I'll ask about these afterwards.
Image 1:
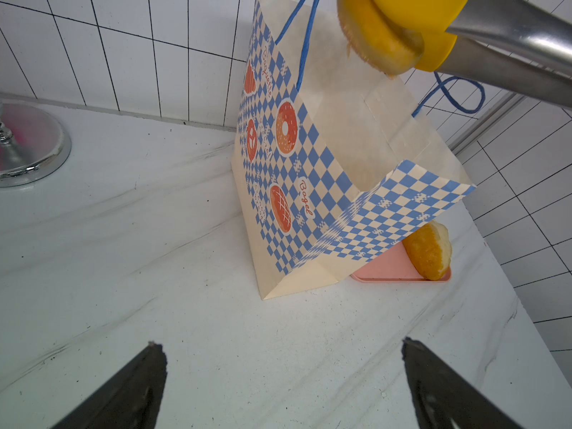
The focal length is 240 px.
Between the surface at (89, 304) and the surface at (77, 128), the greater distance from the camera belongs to the surface at (77, 128).
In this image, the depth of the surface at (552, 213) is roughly 23.3 inches.
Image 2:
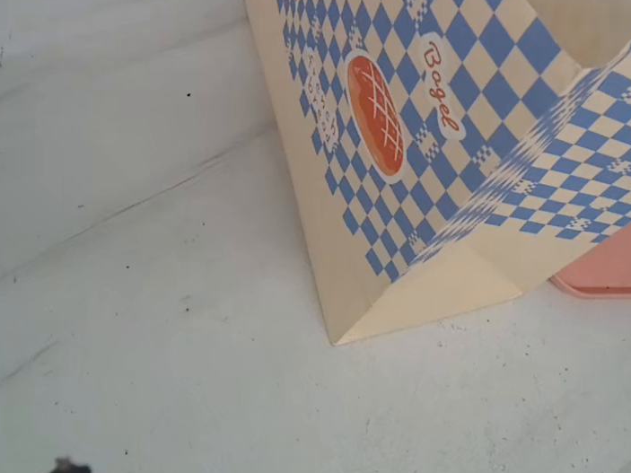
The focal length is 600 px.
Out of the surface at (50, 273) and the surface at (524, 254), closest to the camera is the surface at (524, 254).
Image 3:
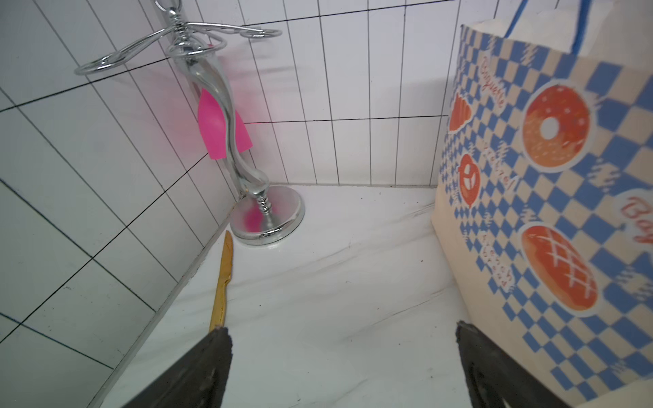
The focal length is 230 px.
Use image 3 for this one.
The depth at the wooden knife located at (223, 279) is 14.5 inches.
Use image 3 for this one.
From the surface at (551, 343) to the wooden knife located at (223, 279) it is 15.4 inches.
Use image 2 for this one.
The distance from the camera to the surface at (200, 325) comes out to 15.1 inches.
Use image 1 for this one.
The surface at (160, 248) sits 14.4 inches from the camera.
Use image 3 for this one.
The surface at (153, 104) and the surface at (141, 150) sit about 3.1 inches from each other.
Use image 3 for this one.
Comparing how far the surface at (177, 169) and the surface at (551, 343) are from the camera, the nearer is the surface at (551, 343).
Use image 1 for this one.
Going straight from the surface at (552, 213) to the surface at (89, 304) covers 36.9 inches.
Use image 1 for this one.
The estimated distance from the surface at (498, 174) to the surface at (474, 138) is 4.8 inches.
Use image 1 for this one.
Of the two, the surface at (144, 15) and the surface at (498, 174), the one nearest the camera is the surface at (144, 15).
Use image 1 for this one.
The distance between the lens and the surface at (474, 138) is 29.1 inches.
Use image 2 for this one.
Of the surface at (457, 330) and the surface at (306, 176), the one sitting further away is the surface at (457, 330).
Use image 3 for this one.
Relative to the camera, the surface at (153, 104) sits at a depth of 15.4 inches.
